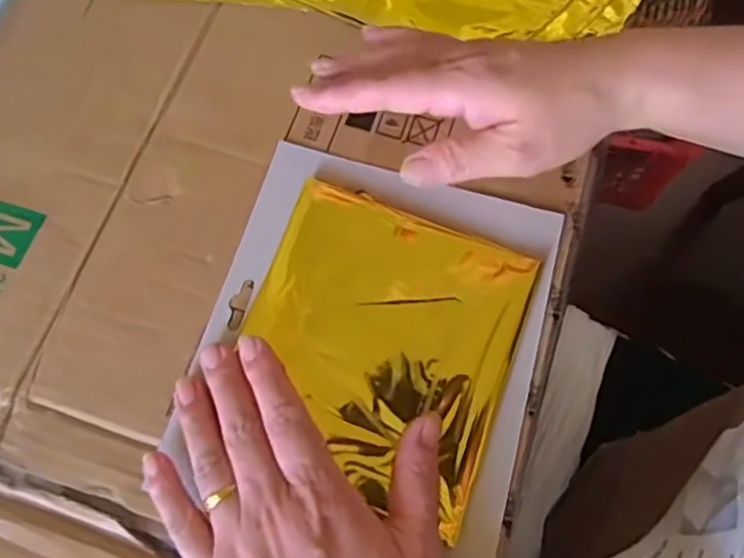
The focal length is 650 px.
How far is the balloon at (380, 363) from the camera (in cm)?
33.1
